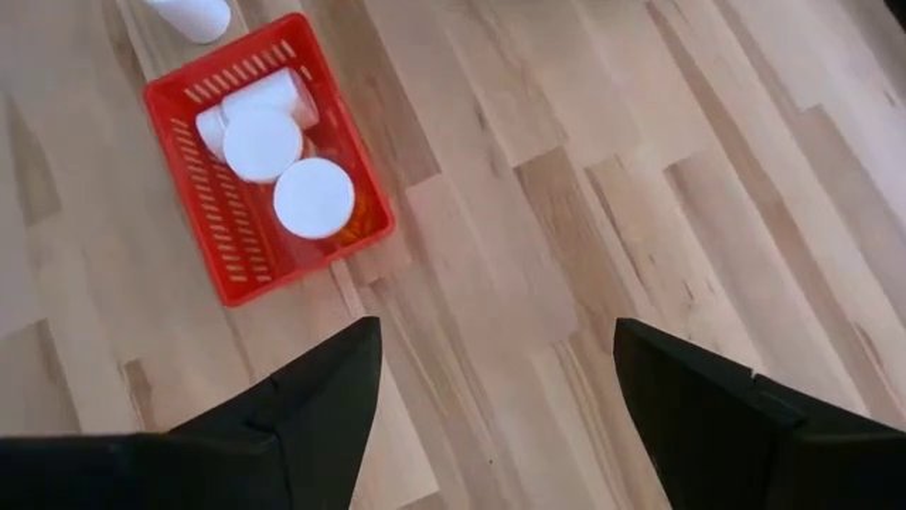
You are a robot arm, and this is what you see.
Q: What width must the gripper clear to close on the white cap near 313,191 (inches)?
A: 1.8
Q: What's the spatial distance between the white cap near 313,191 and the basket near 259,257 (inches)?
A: 3.5
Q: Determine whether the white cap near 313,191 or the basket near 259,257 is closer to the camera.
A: white cap
